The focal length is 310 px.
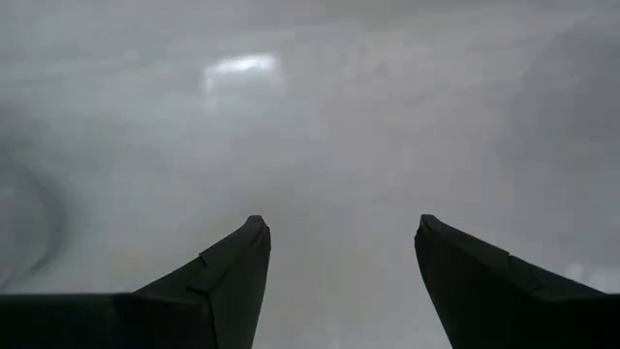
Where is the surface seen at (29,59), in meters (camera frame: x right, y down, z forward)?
(-0.179, -0.074, 0.196)

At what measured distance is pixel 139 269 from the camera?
0.727 ft

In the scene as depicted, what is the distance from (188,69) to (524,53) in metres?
0.27

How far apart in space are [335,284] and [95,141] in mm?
199

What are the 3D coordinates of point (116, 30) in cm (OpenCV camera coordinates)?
(-12.8, -9.6, 20.3)

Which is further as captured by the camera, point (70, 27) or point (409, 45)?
point (409, 45)

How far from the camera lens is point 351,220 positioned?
0.25 metres

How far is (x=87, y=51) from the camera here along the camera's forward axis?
20.1 cm

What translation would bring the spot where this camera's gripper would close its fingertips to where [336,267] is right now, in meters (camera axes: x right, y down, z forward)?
(0.008, 0.050, 0.134)

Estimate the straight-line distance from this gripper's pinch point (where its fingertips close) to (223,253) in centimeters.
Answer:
4.6

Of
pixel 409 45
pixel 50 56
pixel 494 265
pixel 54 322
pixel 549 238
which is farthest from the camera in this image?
pixel 549 238

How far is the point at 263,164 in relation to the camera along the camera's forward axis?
0.23 meters

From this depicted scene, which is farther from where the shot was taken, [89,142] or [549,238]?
[549,238]

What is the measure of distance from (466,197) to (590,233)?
5.35 inches

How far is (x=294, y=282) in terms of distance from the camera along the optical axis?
0.24m

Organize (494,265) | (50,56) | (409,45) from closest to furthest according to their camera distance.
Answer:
(494,265) → (50,56) → (409,45)

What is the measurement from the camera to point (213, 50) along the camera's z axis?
0.21m

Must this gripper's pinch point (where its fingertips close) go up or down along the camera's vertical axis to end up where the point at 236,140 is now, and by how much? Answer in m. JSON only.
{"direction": "up", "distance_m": 0.046}

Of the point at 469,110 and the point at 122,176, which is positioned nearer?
the point at 122,176

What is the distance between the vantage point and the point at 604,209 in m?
0.29

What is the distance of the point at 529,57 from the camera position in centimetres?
25.8

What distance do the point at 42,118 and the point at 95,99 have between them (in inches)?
1.37

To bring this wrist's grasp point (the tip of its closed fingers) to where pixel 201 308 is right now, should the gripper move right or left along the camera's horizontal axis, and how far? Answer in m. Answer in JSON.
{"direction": "left", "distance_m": 0.030}

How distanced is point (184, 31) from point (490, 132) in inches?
9.74

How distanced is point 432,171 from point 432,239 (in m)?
0.18

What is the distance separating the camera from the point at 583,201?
28.3cm

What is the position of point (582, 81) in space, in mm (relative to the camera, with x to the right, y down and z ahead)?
(234, -83, 269)
